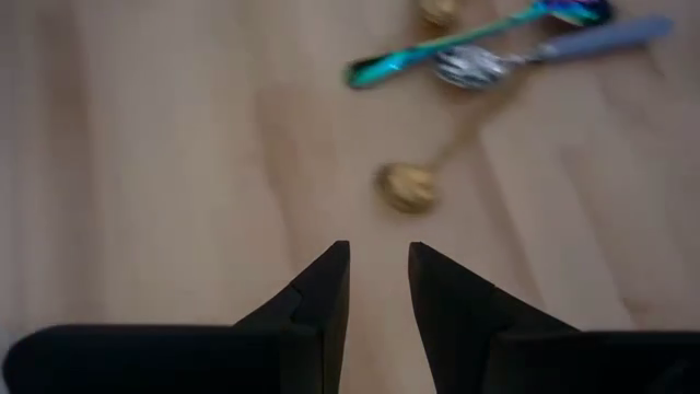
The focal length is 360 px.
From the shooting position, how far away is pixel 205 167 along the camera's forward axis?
227 millimetres

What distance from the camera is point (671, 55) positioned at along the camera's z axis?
0.249 meters

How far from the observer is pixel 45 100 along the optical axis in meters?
0.238

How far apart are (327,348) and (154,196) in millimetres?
200

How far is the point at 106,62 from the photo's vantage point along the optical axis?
9.68 inches

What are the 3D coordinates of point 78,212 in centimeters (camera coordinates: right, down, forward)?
(-17.2, 0.8, 22.0)

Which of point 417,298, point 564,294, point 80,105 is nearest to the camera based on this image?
point 417,298

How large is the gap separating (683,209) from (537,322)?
24.1 centimetres

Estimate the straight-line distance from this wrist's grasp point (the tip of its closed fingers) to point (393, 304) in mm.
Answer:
107

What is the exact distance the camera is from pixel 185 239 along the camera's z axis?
0.216 m

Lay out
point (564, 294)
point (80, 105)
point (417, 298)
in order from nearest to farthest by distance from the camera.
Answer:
1. point (417, 298)
2. point (564, 294)
3. point (80, 105)

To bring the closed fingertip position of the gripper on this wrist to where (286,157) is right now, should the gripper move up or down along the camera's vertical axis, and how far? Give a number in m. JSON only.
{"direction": "up", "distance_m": 0.047}

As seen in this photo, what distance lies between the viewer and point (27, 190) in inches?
8.77

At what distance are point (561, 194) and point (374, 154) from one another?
12.2cm

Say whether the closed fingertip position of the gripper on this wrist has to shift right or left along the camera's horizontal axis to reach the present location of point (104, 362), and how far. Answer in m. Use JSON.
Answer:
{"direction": "left", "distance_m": 0.034}

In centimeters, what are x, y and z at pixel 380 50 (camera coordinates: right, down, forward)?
(2.0, -10.5, 24.9)

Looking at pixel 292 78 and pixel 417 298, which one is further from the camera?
pixel 292 78

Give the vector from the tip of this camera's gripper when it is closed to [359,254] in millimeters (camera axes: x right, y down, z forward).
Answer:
(-6, 14, 105)

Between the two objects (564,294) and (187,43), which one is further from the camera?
(187,43)

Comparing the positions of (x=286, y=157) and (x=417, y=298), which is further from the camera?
(x=286, y=157)

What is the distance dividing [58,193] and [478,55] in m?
0.285

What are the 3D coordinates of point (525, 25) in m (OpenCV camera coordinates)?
(0.125, -0.126, 0.254)

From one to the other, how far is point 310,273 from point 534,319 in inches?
1.81

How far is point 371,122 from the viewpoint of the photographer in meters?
0.236

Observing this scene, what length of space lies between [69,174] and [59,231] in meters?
0.037

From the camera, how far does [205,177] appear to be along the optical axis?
225mm

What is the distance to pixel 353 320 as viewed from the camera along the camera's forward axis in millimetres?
205
